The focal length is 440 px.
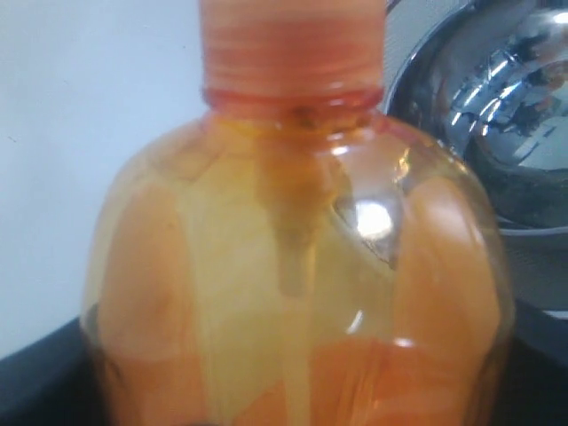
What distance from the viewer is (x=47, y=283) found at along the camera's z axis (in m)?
0.425

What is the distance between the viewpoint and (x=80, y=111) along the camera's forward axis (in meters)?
0.367

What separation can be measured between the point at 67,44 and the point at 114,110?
0.062m

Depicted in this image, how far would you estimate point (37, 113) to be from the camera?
35.2 centimetres

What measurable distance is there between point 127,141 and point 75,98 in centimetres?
5.5

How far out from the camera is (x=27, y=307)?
42.7 cm

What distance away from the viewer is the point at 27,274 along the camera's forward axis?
411 millimetres

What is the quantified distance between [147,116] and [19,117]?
0.323ft

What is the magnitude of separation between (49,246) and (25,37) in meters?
0.186

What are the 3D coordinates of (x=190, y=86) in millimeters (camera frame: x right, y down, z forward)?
(-84, -97, 400)

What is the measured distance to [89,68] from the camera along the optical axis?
0.355 m

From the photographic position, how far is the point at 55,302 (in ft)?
1.441

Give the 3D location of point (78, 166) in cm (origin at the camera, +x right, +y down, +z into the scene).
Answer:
(-17.9, -2.4, 38.7)

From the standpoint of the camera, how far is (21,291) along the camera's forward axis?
41.6cm

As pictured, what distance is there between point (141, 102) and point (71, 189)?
0.329ft

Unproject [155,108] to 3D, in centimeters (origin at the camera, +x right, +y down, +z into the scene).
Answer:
(-11.4, -7.6, 39.4)

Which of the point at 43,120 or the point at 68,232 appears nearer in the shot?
the point at 43,120

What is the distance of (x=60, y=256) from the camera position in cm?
41.9

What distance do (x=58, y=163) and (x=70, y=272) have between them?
0.386 feet
